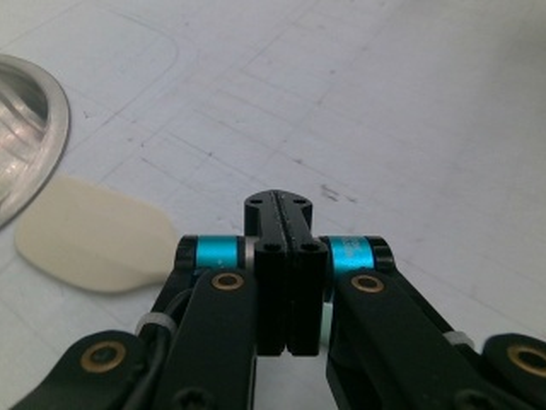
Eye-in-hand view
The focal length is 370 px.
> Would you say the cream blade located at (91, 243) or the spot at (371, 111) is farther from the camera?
the spot at (371, 111)
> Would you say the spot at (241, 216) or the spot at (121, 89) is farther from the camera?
the spot at (121, 89)
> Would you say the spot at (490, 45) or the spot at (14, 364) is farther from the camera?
the spot at (490, 45)
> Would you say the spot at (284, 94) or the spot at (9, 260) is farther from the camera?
the spot at (284, 94)
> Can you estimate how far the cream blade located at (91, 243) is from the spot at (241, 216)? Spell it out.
six centimetres
